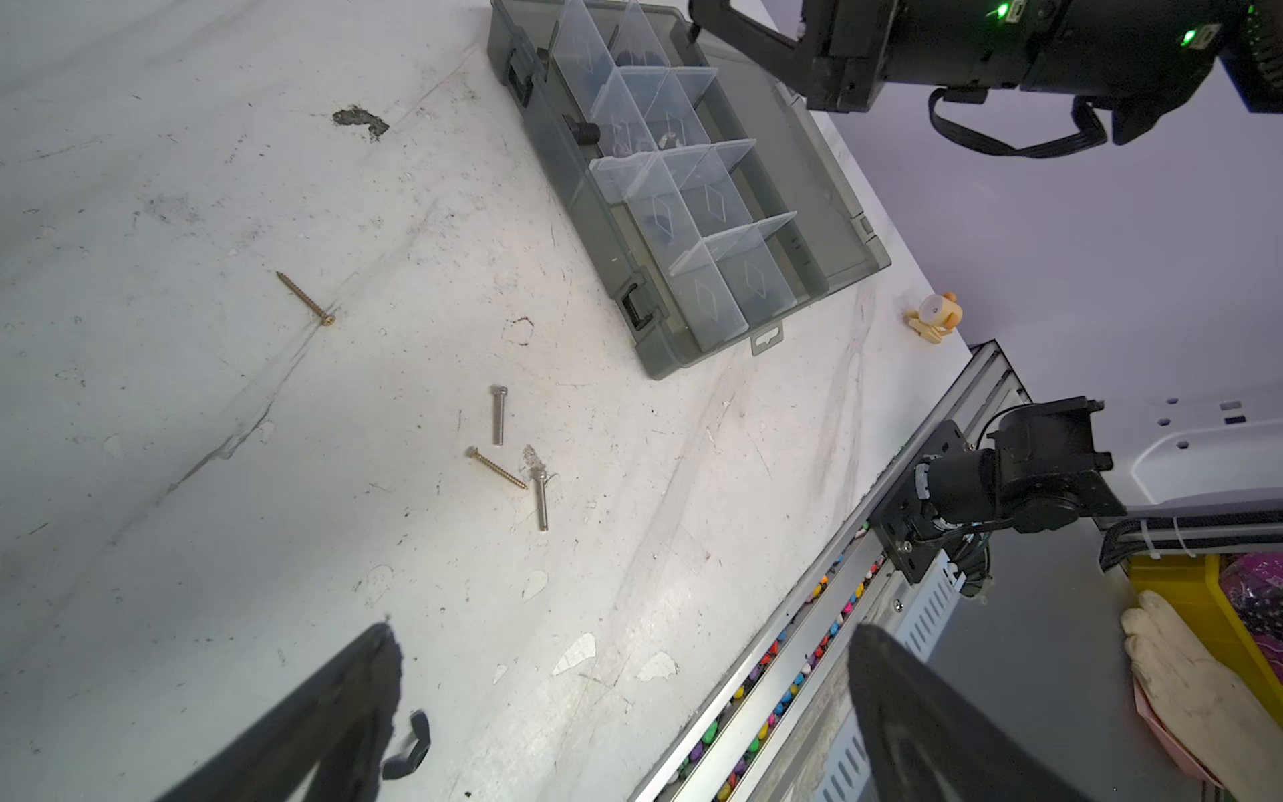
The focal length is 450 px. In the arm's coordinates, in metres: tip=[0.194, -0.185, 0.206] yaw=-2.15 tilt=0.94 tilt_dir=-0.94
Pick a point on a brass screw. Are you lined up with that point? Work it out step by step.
Brass screw: at (327, 319)
Where the gripper would land, going straight down: (478, 618)
Gap right in the picture ~ -0.102 m
Gap up in the picture ~ 0.151 m
Picture right, in the arm's axes = (cos(yaw), sin(yaw)) = (cos(-2.15), sin(-2.15)) = (-0.547, -0.837)
Picture up, in the arm's axes = (-sin(yaw), cos(yaw)) = (0.837, -0.547)
Move = gap right * picture right + gap up * picture up = -0.102 * (-0.547, -0.837) + 0.151 * (0.837, -0.547) = (0.182, 0.003) m
Goal = tip + move = (0.194, -0.185) + (0.182, 0.003) = (0.376, -0.182) m
Length of the move = sqrt(0.182**2 + 0.003**2) = 0.182 m
Lined up (within 0.02 m)? 0.182 >= 0.02, so no
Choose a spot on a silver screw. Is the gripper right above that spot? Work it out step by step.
Silver screw: at (501, 391)
Where the gripper would land, going straight down: (478, 618)
Gap right in the picture ~ -0.001 m
Gap up in the picture ~ 0.125 m
Picture right, in the arm's axes = (cos(yaw), sin(yaw)) = (cos(-2.15), sin(-2.15)) = (-0.547, -0.837)
Picture up, in the arm's axes = (-sin(yaw), cos(yaw)) = (0.837, -0.547)
Move = gap right * picture right + gap up * picture up = -0.001 * (-0.547, -0.837) + 0.125 * (0.837, -0.547) = (0.105, -0.068) m
Goal = tip + move = (0.194, -0.185) + (0.105, -0.068) = (0.299, -0.253) m
Length of the move = sqrt(0.105**2 + (-0.068)**2) = 0.125 m
Lined up (within 0.02 m)? 0.125 >= 0.02, so no
